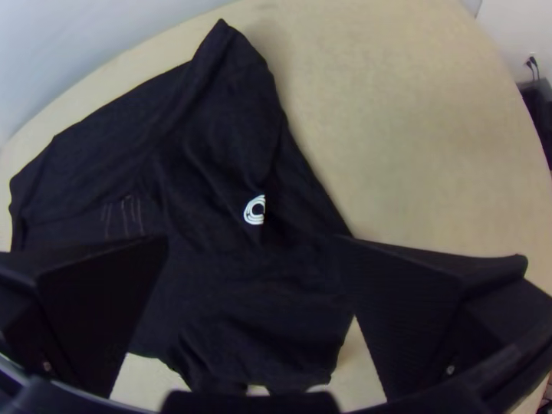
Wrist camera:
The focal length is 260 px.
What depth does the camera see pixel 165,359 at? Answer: Pixel 165,359 sits about 26.1 centimeters away.
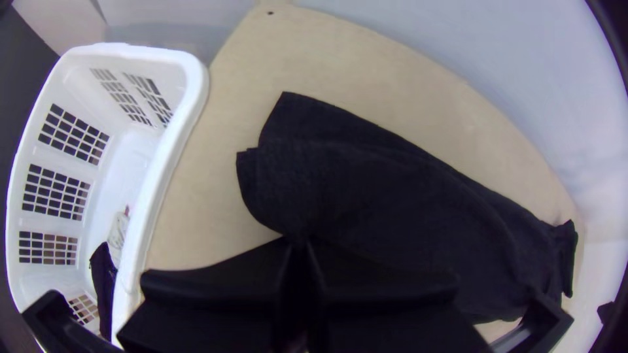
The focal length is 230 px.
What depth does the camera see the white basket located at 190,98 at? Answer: The white basket located at 190,98 sits about 17.1 centimeters away.
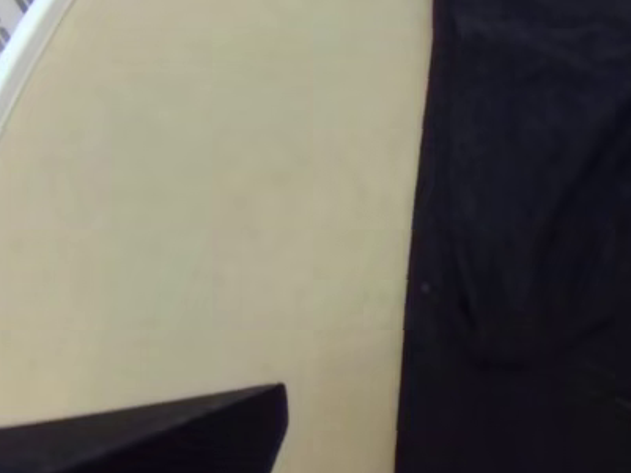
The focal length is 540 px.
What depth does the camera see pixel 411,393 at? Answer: Pixel 411,393 sits about 17.7 centimeters away.
